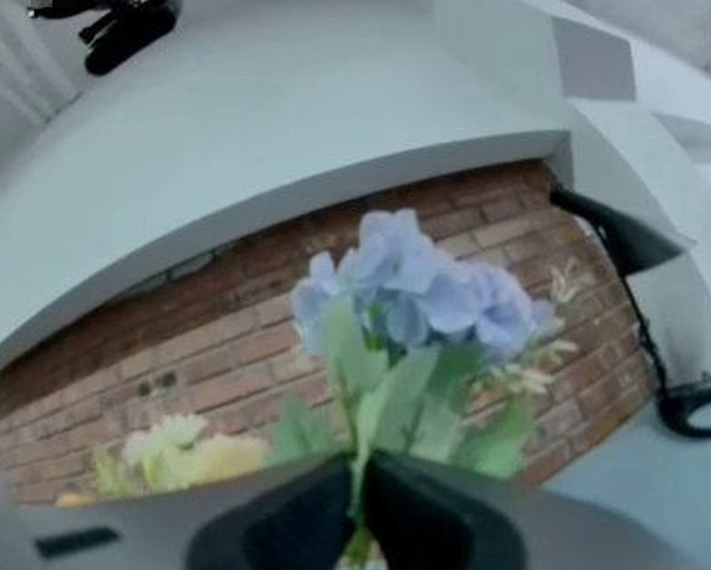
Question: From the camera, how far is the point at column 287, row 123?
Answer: Roughly 55.2 cm.

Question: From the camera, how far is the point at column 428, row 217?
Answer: Roughly 59.1 cm.

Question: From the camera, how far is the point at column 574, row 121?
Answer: Roughly 51.4 cm.

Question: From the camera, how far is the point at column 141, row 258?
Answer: Roughly 46.6 cm.

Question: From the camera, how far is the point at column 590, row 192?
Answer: Roughly 54.8 cm.

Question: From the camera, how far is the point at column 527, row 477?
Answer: Roughly 36.2 cm.

